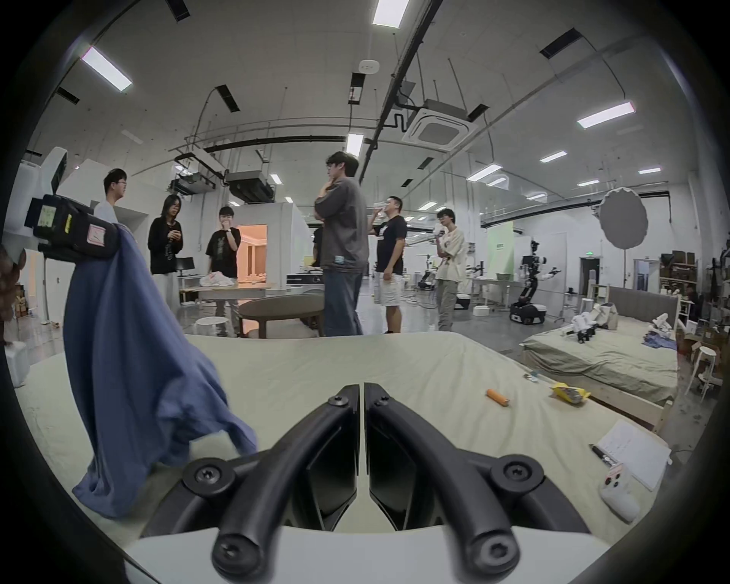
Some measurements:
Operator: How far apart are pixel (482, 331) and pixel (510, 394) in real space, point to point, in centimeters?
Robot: Close to 291.4 cm.
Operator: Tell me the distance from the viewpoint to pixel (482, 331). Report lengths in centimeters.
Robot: It's 299.3 cm away.
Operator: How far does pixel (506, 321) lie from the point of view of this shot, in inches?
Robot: 138.7 in from the camera.
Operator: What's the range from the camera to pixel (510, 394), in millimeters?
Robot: About 465 mm from the camera.
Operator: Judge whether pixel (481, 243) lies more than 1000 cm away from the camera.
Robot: Nope
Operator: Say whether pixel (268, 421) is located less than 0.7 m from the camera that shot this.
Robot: Yep
